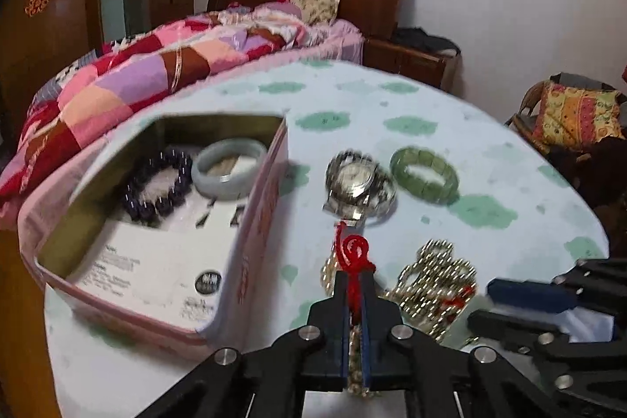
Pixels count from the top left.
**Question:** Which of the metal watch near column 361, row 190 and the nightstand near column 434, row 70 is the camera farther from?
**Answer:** the nightstand

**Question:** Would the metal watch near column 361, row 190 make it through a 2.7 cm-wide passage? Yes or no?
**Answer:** no

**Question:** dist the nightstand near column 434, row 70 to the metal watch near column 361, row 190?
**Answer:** 144.5 cm

